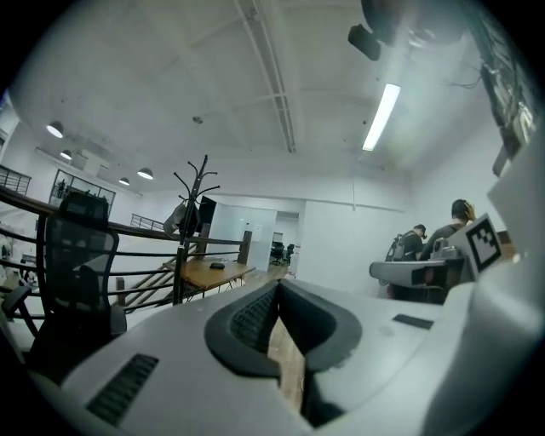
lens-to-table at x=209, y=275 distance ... 1.1 m
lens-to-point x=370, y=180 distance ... 2.5 m
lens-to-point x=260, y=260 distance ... 4.8 m
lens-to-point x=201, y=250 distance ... 3.3 m
